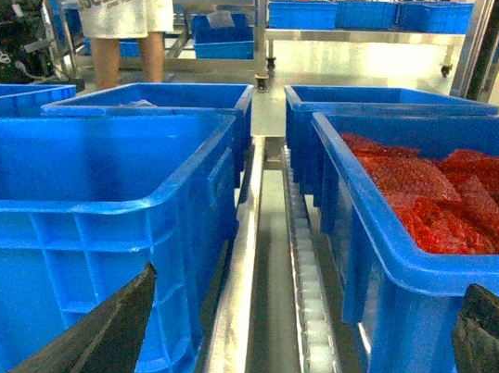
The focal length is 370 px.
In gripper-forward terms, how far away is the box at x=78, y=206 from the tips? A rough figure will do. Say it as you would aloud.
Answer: four inches
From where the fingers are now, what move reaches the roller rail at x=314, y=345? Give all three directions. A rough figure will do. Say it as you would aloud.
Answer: two inches to the right, then nine inches down, then seven inches forward
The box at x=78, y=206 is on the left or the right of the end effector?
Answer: left
